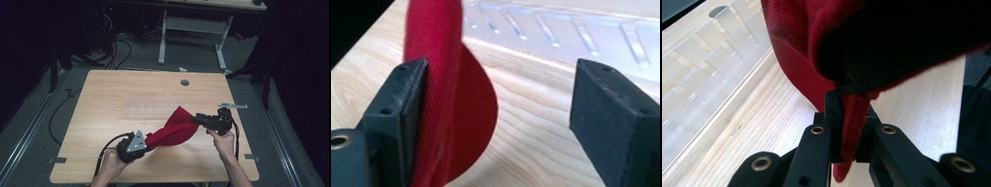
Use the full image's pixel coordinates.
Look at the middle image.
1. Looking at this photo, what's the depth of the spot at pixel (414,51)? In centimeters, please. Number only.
12.2
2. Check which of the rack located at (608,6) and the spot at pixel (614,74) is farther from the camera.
rack located at (608,6)
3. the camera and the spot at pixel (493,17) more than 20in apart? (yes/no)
no
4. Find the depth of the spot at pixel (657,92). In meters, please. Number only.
0.251
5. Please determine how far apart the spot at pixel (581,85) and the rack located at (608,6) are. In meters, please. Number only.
0.233
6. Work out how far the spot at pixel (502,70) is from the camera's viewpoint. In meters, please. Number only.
0.347
